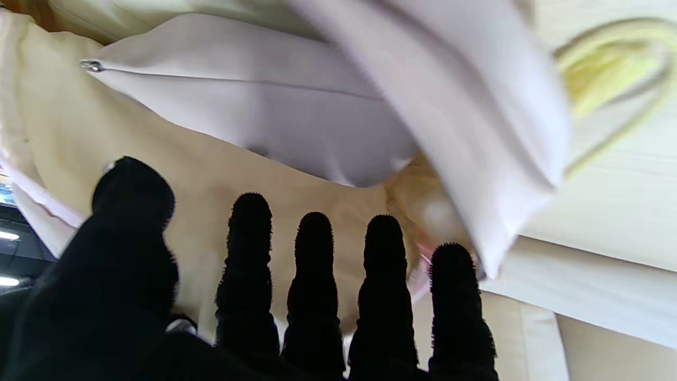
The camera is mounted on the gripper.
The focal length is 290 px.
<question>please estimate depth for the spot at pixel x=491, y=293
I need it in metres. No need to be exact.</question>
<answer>0.36</answer>
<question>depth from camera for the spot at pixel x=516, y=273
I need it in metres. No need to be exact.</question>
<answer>0.35</answer>
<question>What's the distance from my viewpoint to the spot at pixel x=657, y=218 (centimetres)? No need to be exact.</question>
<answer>20</answer>
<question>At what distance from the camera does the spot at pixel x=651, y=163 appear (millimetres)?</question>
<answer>153</answer>
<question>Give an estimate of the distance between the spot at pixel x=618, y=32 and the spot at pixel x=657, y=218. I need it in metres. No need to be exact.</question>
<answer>0.19</answer>
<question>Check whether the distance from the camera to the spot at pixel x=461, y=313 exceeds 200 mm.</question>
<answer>no</answer>
